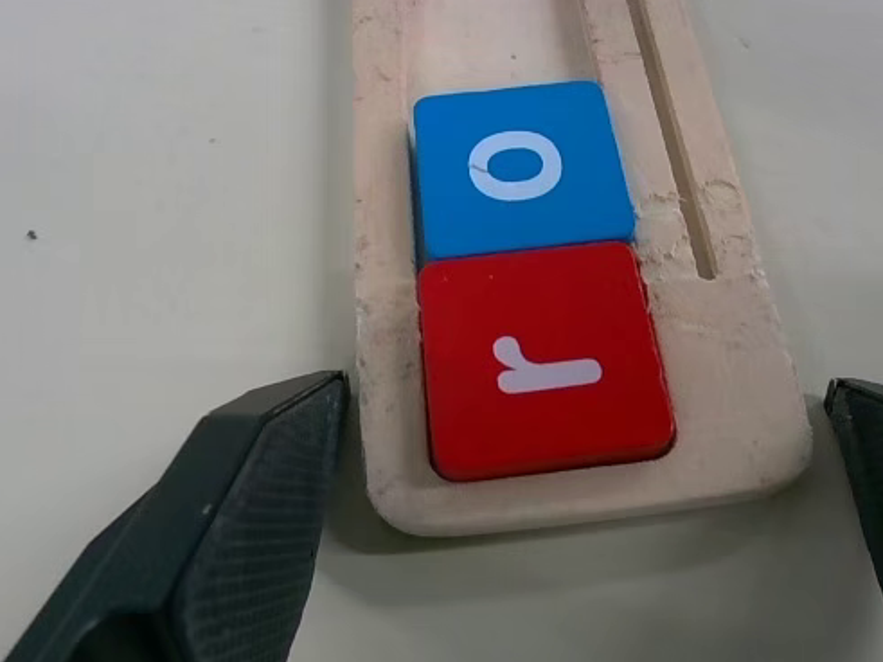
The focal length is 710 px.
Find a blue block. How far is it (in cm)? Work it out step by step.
Location: (517, 164)
Endpoints: (417, 179), (620, 158)
Size in the image = √((620 − 417)² + (179 − 158)²) = 204 px
Physical size ≈ 2.9 cm
Depth = focal length × physical size ÷ size in the image = 710 × 2.9 ÷ 204 = 10.1 cm
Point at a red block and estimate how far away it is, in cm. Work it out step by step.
Location: (542, 353)
Endpoints: (426, 374), (657, 347)
Size in the image = √((657 − 426)² + (374 − 347)²) = 233 px
Physical size ≈ 2.9 cm
Depth = focal length × physical size ÷ size in the image = 710 × 2.9 ÷ 233 = 8.8 cm
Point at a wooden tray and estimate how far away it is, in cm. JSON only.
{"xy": [461, 4], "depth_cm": 13.2}
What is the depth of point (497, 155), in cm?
10.3
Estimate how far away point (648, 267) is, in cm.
10.4
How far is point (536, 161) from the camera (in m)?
0.102
